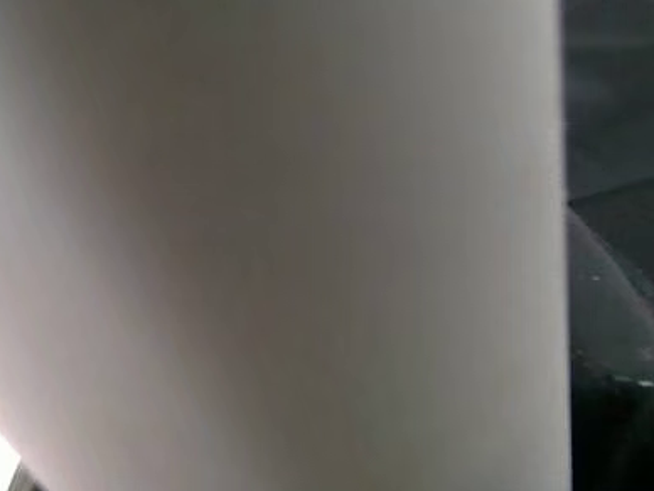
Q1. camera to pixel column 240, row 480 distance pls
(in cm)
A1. 6.4 cm

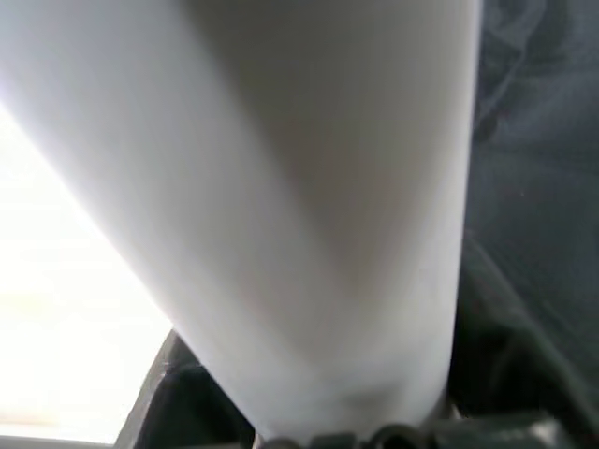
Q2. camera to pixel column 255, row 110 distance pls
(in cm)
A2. 4.4 cm

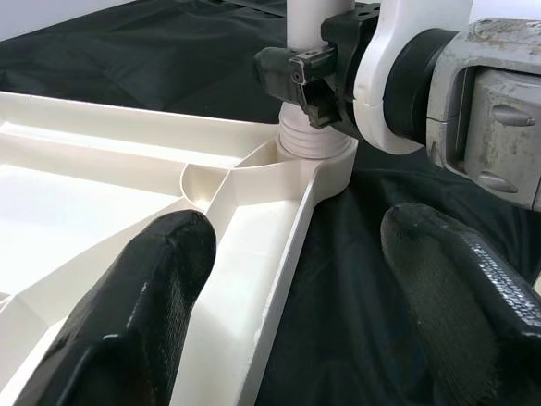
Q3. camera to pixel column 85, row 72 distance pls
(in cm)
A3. 38.4 cm

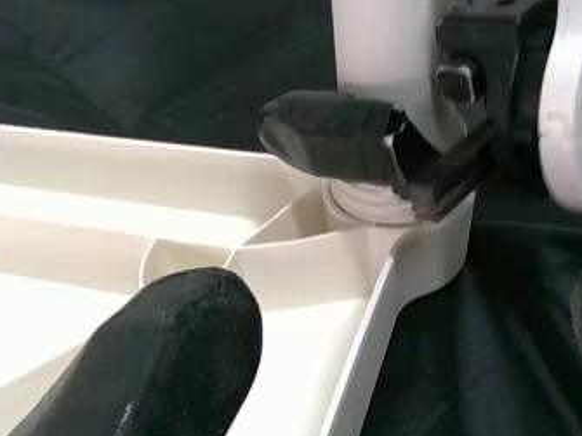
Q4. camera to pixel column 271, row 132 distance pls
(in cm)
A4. 22.8 cm

